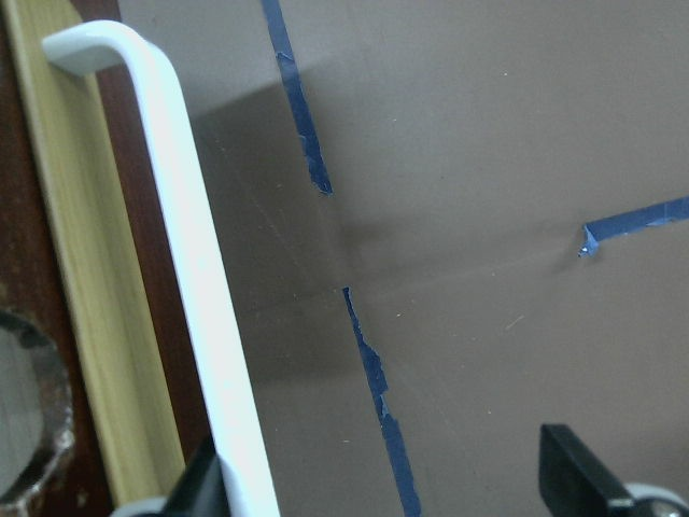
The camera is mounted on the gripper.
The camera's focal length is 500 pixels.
- pixel [281, 379] camera depth: 0.289 m
- pixel [645, 78] camera depth: 0.232 m
- pixel [83, 120] camera depth: 0.160 m
- pixel [62, 172] camera depth: 0.147 m
- pixel [32, 297] camera depth: 0.134 m
- pixel [336, 341] camera depth: 0.279 m
- pixel [210, 347] z distance from camera: 0.130 m
